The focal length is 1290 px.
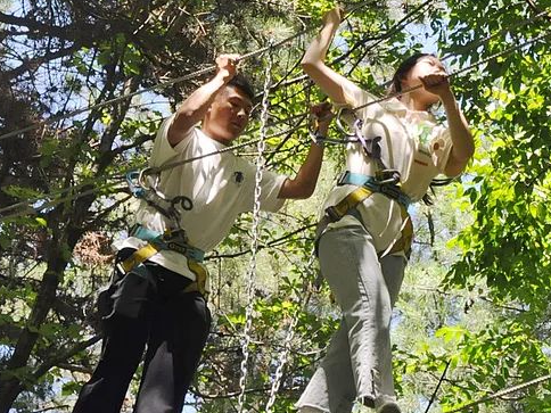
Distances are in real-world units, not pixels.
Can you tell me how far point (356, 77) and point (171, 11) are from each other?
1491 millimetres

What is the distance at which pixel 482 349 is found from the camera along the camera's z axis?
917cm

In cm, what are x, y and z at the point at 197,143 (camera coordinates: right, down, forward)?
(-25, -20, 423)

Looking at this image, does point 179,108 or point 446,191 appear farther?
point 446,191

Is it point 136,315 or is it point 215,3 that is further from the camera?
point 215,3

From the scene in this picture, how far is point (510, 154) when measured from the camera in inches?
290

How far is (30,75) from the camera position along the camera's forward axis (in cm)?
853

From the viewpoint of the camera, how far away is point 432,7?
27.1 ft

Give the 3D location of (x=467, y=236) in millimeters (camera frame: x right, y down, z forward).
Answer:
(1297, 200, 8701)

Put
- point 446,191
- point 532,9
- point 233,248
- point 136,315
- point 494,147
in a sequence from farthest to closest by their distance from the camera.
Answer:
1. point 446,191
2. point 233,248
3. point 494,147
4. point 532,9
5. point 136,315

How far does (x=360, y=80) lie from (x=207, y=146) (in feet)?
17.5

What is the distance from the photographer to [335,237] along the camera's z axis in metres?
4.08

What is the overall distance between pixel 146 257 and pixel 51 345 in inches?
168

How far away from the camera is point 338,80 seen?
13.8 feet

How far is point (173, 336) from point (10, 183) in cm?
471

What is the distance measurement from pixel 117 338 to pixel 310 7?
5.79 metres

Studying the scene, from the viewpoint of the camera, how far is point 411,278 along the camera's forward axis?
14.2 metres

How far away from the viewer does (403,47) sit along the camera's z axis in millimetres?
9093

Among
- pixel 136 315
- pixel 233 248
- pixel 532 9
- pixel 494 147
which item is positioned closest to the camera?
pixel 136 315

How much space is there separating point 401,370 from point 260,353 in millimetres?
1648

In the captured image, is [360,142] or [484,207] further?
[484,207]

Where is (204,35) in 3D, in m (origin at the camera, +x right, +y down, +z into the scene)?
(-0.48, -1.15, 8.81)

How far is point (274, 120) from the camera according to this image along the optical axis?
893cm
